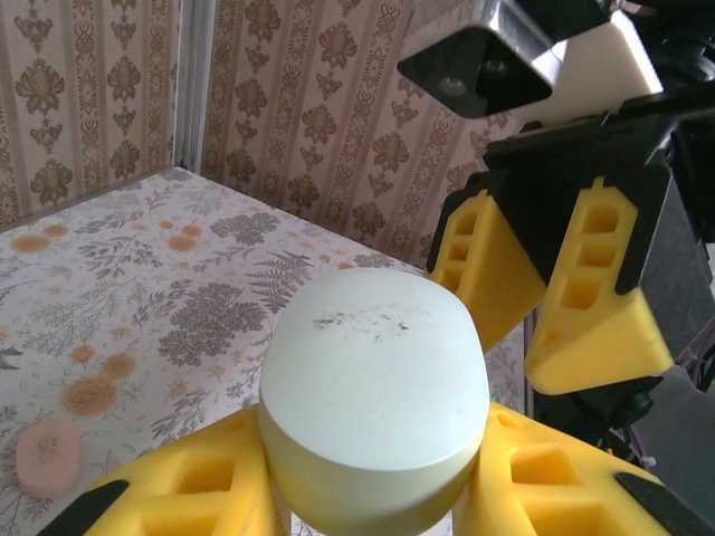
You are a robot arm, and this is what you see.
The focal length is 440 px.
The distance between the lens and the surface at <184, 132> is 85.2 cm.
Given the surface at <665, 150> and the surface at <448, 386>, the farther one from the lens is the surface at <665, 150>.
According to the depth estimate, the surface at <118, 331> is 47.9 cm from the camera.
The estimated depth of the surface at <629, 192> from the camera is 12.5 cm.
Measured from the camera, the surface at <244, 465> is 6.5 cm away.
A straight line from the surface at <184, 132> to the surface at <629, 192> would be 87.8 cm long.
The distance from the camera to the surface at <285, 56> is 75.2 cm.
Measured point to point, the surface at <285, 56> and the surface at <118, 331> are 53.5 cm apart.
